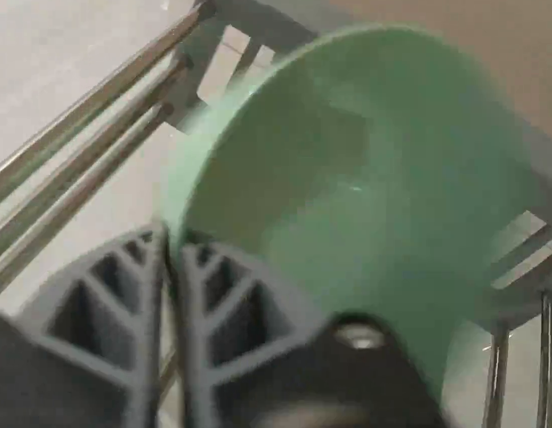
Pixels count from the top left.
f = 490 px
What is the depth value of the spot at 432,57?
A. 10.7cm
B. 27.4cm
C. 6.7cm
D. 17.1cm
D.
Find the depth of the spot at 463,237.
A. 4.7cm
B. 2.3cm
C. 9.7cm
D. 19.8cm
D.
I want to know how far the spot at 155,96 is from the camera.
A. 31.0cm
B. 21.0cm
B.
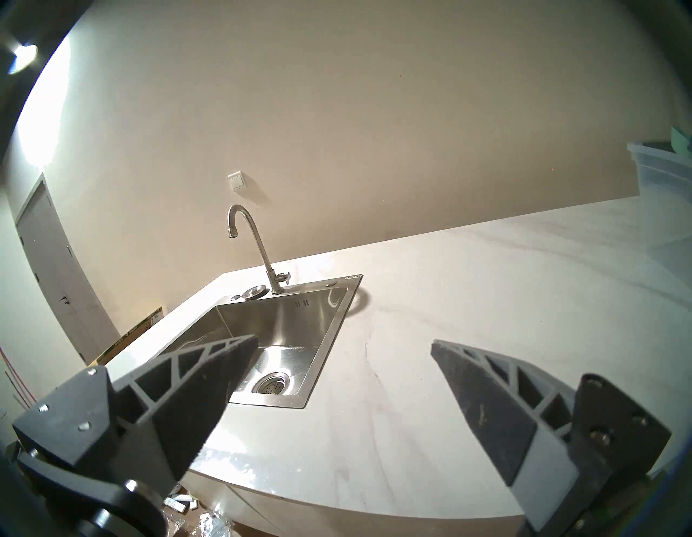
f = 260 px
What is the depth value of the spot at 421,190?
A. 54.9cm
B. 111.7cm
B.
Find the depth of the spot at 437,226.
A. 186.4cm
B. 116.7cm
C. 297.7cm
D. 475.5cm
B.
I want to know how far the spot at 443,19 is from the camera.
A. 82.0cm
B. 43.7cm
A.
